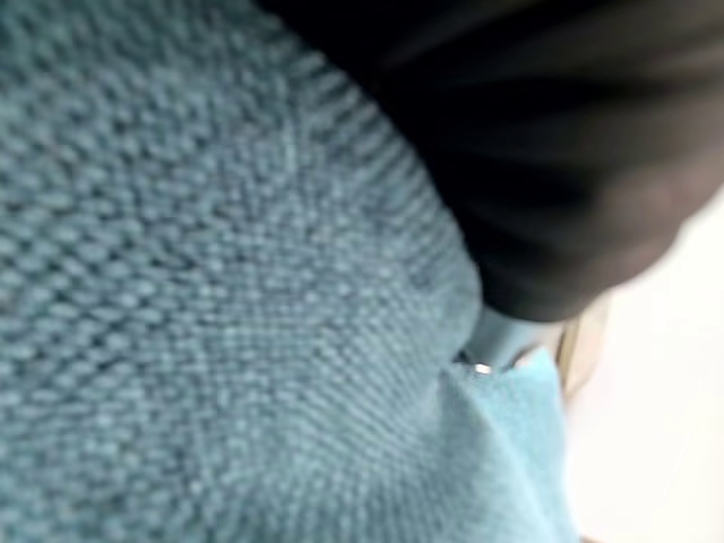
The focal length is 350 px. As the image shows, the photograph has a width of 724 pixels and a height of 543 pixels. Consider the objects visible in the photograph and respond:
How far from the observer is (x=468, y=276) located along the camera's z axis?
7.5cm

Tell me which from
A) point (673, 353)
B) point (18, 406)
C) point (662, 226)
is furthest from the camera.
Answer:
point (673, 353)

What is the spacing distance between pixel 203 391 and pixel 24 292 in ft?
0.078

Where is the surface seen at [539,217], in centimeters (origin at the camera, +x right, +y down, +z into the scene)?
(2.9, -1.3, 6.2)

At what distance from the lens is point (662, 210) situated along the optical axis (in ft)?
0.199

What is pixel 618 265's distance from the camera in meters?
0.069

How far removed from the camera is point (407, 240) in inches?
2.51

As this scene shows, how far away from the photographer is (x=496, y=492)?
7.6cm

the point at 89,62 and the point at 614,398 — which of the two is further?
the point at 614,398

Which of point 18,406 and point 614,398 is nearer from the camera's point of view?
point 18,406

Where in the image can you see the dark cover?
(544, 147)

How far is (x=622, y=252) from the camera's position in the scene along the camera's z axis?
0.066m

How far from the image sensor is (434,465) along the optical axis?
0.073 m

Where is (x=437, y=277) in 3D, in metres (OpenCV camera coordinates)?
(0.013, -0.003, 0.069)

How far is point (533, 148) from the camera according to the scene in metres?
0.055

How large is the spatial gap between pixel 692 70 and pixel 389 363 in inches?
2.38
